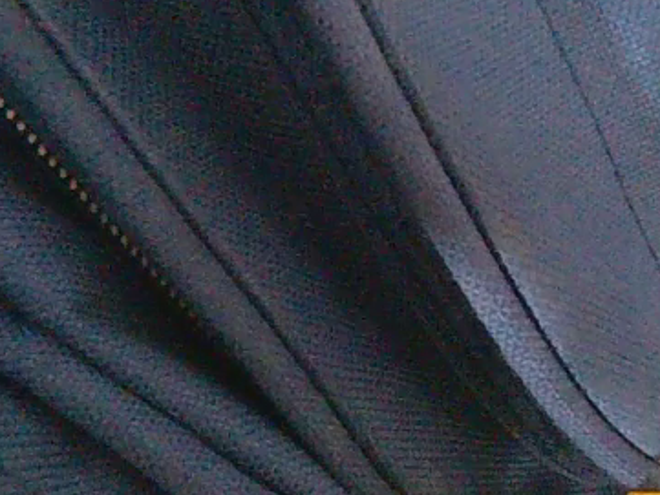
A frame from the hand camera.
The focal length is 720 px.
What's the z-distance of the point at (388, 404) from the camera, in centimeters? Roughly 8.3 cm.
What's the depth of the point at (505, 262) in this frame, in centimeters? Roughly 7.8 cm.
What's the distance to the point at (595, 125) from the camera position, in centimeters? Roughly 8.2 cm.
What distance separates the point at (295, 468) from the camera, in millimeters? Roughly 81 mm.
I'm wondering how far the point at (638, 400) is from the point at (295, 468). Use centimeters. Roughly 4.4 cm.
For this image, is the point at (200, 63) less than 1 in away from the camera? No.
